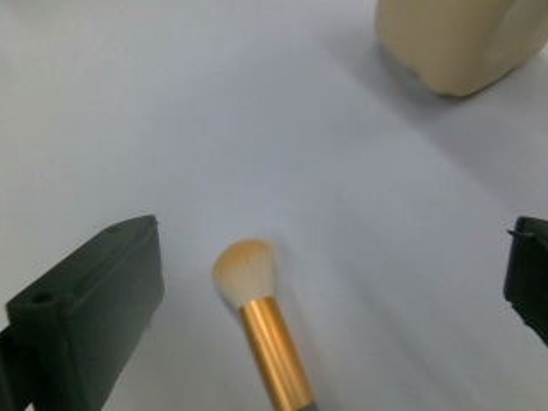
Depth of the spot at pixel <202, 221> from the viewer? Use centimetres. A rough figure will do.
Relative to the camera, the spot at pixel <202, 221> sits at a depth of 20 cm.

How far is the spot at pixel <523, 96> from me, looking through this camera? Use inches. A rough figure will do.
The z-distance from the camera to the spot at pixel <523, 96> is 8 in.

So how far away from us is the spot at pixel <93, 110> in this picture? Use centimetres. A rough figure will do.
The distance between the lens and the spot at pixel <93, 110> is 25 cm.

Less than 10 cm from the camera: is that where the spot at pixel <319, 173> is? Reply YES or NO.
NO.

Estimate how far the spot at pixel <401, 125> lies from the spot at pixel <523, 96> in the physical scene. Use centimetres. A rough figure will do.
The spot at pixel <523, 96> and the spot at pixel <401, 125> sit about 7 cm from each other.

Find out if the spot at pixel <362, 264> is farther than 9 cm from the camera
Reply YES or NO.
YES.

